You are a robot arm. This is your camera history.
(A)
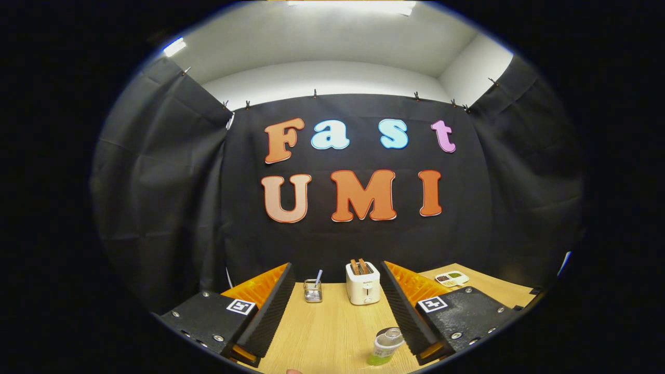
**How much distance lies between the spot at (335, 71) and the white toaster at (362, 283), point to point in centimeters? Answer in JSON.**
{"result_cm": 183.8}

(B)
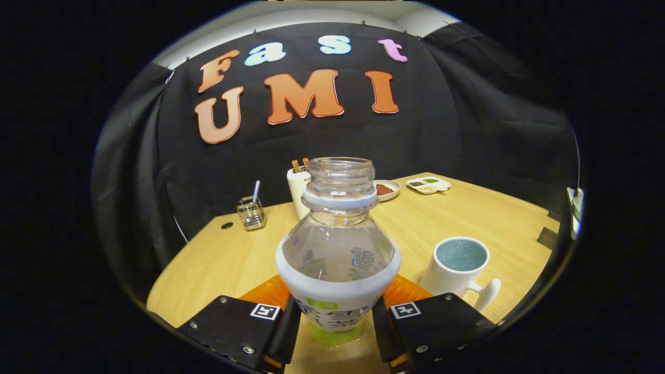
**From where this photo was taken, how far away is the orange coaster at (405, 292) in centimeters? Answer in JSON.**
{"result_cm": 8.8}

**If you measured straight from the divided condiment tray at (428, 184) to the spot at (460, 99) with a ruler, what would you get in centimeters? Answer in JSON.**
{"result_cm": 86.9}

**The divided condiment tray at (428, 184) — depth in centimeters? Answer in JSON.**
{"result_cm": 59.1}

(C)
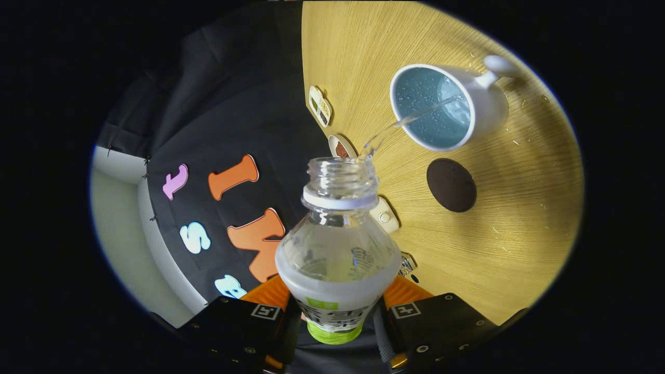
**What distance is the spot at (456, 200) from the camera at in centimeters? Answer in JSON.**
{"result_cm": 24.0}

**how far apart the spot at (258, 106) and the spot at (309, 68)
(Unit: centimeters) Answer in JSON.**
{"result_cm": 50.6}

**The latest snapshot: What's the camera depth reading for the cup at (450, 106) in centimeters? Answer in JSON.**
{"result_cm": 14.2}

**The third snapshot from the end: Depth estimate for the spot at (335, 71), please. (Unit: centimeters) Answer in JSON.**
{"result_cm": 122.2}

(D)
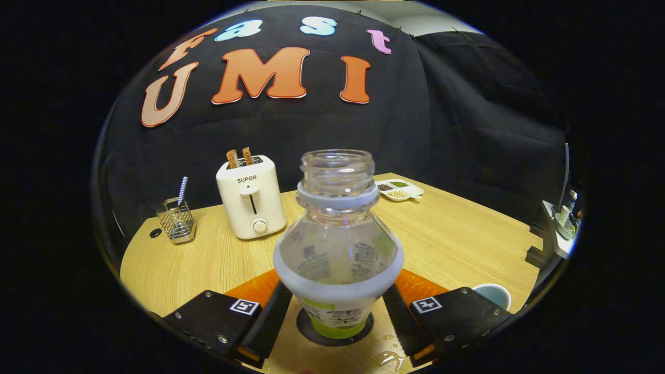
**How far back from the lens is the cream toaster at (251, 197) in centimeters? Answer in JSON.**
{"result_cm": 26.4}

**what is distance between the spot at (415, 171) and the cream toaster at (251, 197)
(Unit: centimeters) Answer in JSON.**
{"result_cm": 96.7}

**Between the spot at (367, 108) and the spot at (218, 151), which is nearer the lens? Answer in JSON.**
{"result": "spot at (218, 151)"}

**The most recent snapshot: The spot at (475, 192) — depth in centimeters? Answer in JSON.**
{"result_cm": 78.9}

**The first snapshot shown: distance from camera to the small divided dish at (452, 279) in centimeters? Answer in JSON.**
{"result_cm": 57.1}

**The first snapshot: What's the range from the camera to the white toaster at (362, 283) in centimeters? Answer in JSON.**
{"result_cm": 51.8}

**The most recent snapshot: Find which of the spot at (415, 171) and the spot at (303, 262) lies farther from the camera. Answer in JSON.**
{"result": "spot at (415, 171)"}

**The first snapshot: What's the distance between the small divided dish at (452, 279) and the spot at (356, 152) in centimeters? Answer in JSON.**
{"result_cm": 92.7}

